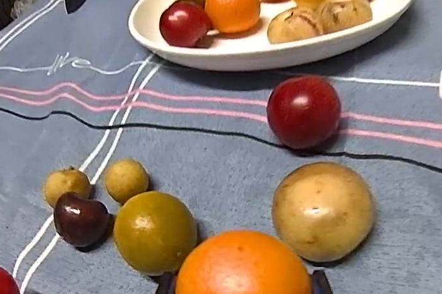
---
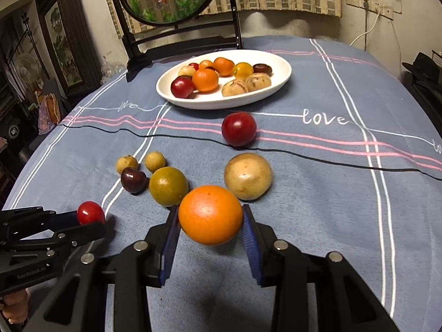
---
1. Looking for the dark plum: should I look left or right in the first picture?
Left.
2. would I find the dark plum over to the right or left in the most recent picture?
Left.
